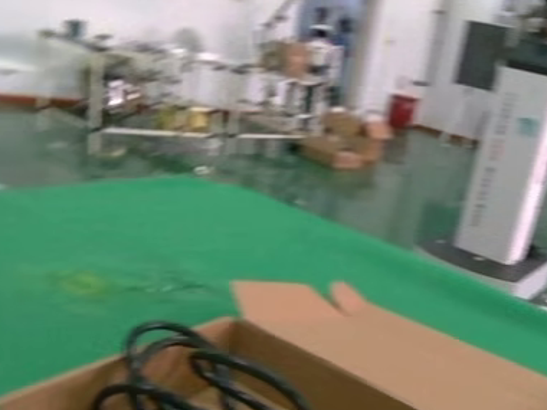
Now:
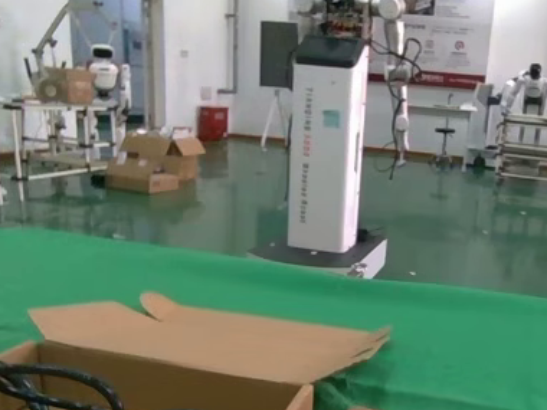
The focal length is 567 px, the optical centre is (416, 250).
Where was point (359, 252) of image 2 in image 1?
[524, 267]
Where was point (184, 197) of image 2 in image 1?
[363, 177]
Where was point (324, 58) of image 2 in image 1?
[532, 64]
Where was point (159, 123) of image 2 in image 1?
[354, 103]
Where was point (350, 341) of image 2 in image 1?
[546, 394]
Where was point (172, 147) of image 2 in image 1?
[362, 128]
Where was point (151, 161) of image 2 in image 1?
[342, 138]
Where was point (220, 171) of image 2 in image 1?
[399, 159]
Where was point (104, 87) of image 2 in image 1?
[316, 64]
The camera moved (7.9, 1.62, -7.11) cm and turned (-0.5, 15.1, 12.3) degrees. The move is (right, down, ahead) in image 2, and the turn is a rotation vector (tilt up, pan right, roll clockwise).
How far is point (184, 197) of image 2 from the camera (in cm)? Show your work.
In image 1: (363, 177)
Lens distortion: small
Without the rotation = (363, 177) rotated by (0.5, -15.1, -12.3) degrees = (189, 198)
Shift in x = 189 - 184 = 5 px, too small to triangulate
Depth by eye ≈ 453.2 cm
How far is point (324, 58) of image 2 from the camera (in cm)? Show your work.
In image 1: (532, 64)
Lens distortion: small
Without the rotation = (532, 64) rotated by (0.5, -15.1, -12.3) degrees = (340, 56)
Shift in x = 340 - 324 = 16 px
Pixels from centre = 340 - 416 = -76 px
Depth = (focal length × move right - pixels from centre × move ahead) / shift = (567 × 7.9 - (-76) × (-7.11)) / 16 = (4479.3 - 540.36) / 16 = 3938.94 / 16 = 246.2 cm
